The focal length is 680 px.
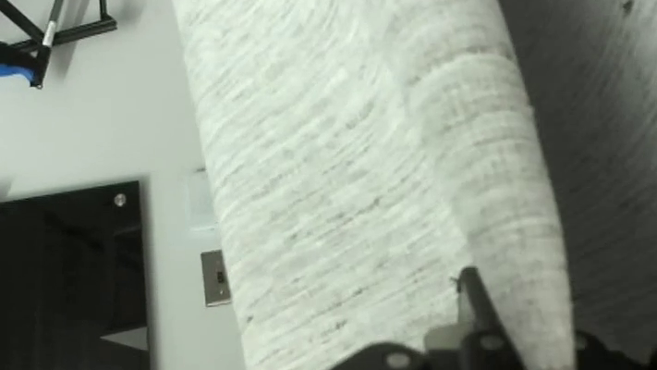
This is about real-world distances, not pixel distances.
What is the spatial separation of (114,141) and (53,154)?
0.459ft

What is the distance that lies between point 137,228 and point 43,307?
0.246m

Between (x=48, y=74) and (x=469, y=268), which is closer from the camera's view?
(x=469, y=268)

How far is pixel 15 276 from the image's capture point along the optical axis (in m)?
1.467

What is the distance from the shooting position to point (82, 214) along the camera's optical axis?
4.953 ft

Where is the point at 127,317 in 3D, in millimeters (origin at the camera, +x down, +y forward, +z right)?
(274, 1407, -412)

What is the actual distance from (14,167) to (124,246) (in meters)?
0.341

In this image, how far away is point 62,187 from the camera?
1.553m

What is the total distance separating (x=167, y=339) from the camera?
4.596 ft

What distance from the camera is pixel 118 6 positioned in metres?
1.732

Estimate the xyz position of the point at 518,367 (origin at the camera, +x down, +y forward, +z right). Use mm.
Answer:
(32, 117, 34)

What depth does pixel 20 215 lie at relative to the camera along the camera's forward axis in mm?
1524

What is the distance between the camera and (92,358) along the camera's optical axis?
4.528ft

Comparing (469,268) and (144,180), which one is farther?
(144,180)

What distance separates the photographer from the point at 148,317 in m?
1.406

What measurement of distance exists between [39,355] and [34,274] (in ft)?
0.576
